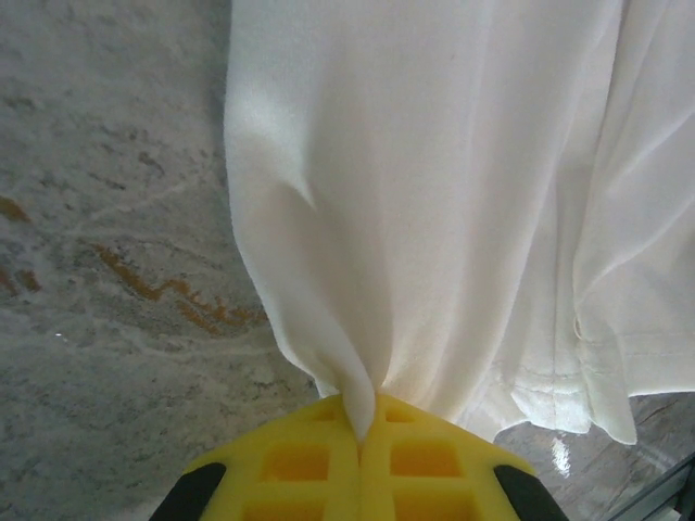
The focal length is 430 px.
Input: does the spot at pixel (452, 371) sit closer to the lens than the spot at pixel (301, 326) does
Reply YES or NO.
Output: NO
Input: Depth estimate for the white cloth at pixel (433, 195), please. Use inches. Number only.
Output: 3.6
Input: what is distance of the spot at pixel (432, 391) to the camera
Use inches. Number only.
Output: 4.3
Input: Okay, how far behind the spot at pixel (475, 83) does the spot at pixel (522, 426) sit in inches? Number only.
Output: 2.6
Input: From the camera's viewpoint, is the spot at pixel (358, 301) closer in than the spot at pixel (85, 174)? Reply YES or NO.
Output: NO
